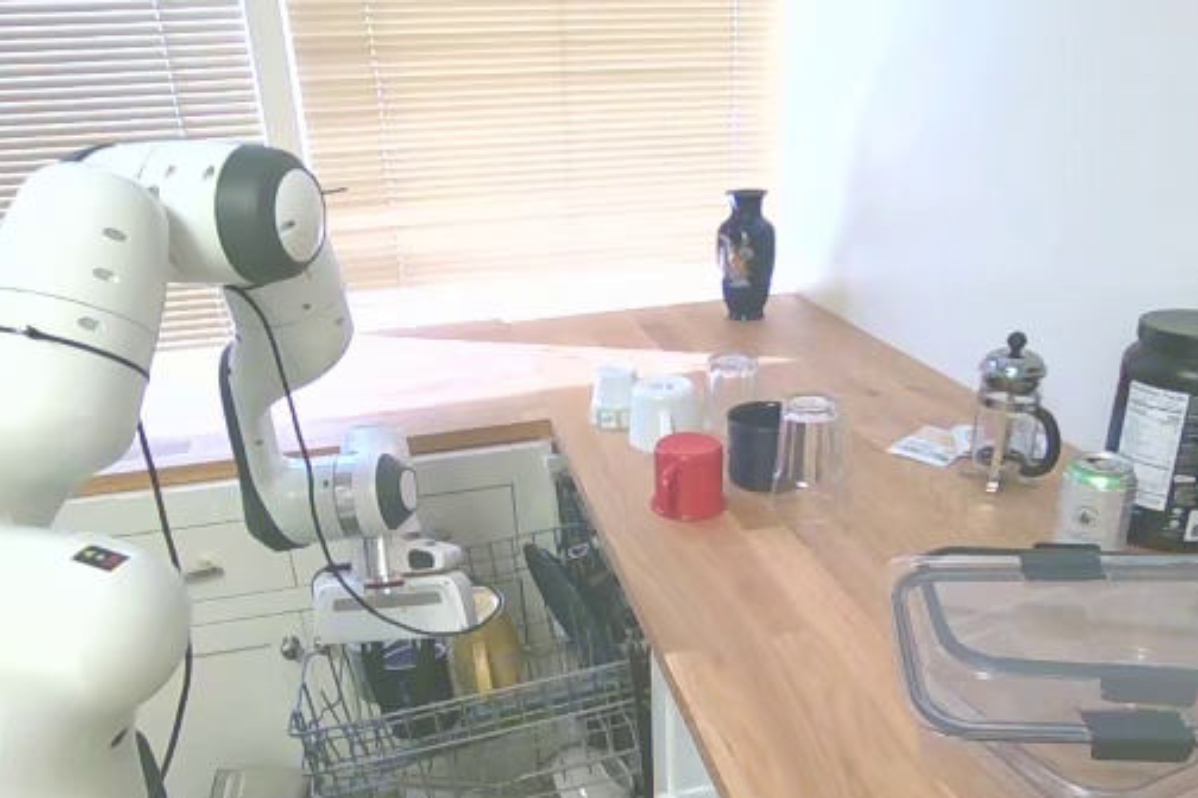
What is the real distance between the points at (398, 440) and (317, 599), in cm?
22.1
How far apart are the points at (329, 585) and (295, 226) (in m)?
0.561
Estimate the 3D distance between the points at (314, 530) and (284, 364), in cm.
22.0
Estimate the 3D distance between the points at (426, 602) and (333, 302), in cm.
40.2
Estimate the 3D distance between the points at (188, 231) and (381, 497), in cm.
38.8
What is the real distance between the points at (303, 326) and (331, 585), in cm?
40.3
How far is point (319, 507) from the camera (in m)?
0.993
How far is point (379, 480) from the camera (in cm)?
99.6
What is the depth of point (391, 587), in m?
1.096
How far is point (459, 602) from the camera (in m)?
1.081
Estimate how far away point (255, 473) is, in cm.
96.9
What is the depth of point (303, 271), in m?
0.712
